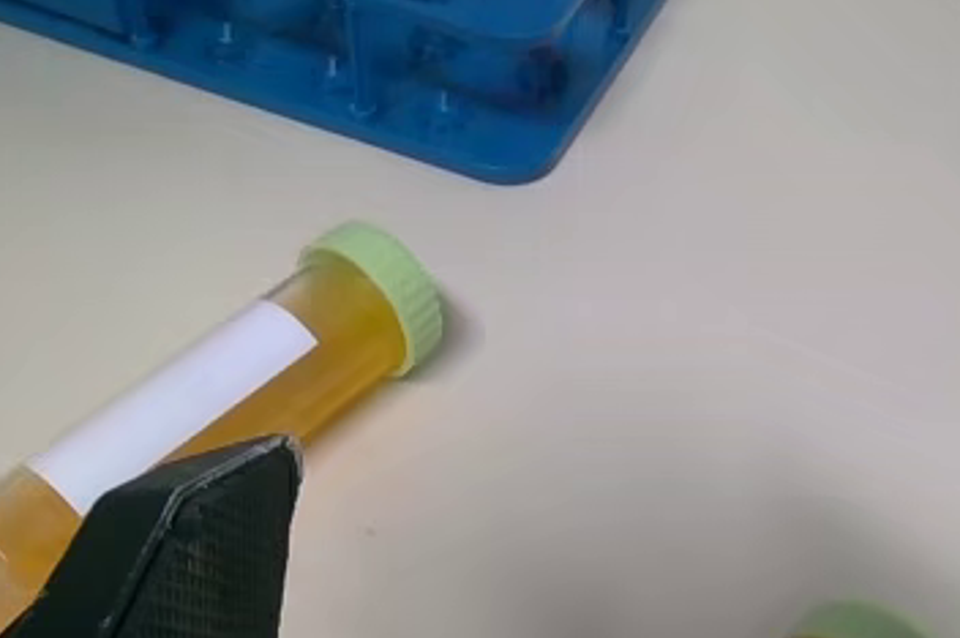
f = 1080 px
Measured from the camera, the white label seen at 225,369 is 21.1 cm away.
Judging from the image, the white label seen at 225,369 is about 5.7 cm long.
